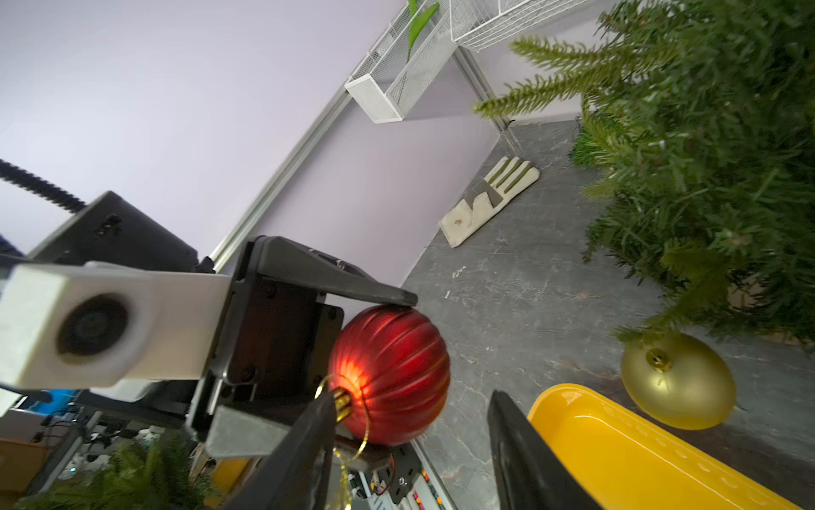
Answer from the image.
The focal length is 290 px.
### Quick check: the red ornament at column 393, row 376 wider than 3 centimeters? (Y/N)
Y

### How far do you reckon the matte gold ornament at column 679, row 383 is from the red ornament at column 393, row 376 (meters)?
0.185 meters

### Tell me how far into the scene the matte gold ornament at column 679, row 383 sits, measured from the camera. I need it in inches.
6.8 inches

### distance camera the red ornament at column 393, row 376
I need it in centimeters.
10.8 centimeters

